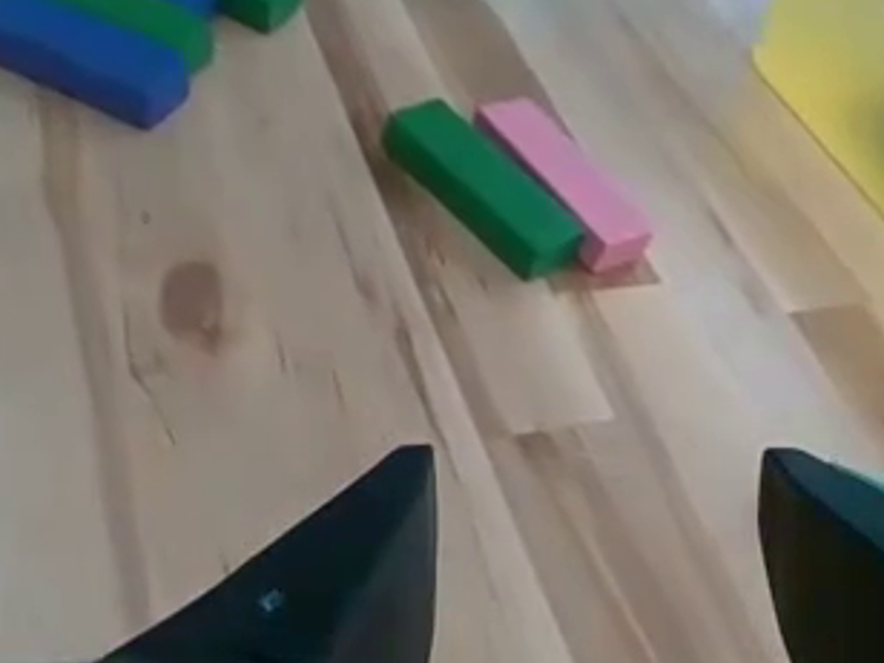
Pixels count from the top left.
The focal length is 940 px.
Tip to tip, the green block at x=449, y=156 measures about 3.0 inches.
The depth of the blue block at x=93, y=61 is 11.3 inches.
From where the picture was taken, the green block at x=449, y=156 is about 12.2 inches away.
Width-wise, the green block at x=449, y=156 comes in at 1.0 inches.
